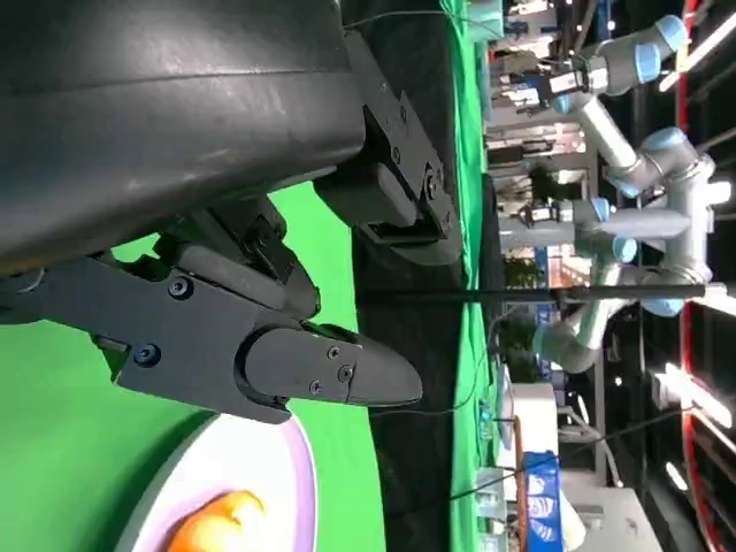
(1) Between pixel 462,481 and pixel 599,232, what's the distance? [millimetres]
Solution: Looks like 935 millimetres.
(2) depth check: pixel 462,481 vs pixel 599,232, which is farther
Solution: Pixel 599,232 is farther.
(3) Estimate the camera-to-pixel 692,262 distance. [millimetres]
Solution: That's 1543 millimetres.
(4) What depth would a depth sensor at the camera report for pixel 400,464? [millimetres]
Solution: Roughly 946 millimetres from the viewpoint.
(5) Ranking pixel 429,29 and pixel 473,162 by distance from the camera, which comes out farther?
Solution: It would be pixel 473,162.
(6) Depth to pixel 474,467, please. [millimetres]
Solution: About 927 millimetres.
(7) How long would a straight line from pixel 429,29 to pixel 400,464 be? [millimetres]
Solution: About 853 millimetres, straight-line.
